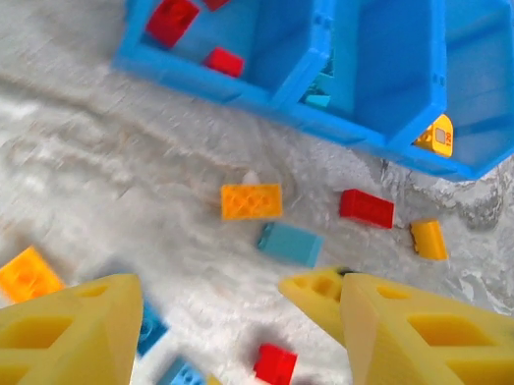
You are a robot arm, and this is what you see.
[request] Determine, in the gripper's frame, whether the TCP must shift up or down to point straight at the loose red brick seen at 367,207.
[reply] In the tool frame, the vertical direction toward the loose red brick seen at 367,207 is down.
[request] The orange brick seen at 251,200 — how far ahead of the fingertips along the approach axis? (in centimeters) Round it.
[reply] Along where the gripper points, the separation between its tips and the orange brick seen at 251,200 is 25 cm.
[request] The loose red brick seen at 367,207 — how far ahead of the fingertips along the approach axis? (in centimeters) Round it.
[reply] Along where the gripper points, the separation between its tips and the loose red brick seen at 367,207 is 30 cm.
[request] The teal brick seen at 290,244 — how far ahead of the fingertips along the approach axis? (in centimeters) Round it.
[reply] Along where the gripper points, the separation between its tips and the teal brick seen at 290,244 is 23 cm.
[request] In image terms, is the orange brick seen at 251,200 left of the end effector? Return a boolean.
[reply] False
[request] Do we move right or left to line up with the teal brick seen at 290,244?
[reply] With the gripper as reference, the teal brick seen at 290,244 sits to the right.
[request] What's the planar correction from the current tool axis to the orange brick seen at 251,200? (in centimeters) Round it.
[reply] In the gripper's frame, pointing the fingers straight at the orange brick seen at 251,200 calls for a shift of 1 cm to the right and 14 cm down.
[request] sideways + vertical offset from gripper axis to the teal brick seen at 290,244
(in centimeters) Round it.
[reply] The alignment correction needed for the teal brick seen at 290,244 in the tool frame is 5 cm to the right and 17 cm down.
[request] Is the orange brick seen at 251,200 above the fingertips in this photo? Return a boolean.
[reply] True.
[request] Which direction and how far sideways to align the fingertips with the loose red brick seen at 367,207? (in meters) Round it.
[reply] With respect to the gripper tips, the lateral displacement of the loose red brick seen at 367,207 is 0.14 m to the right.
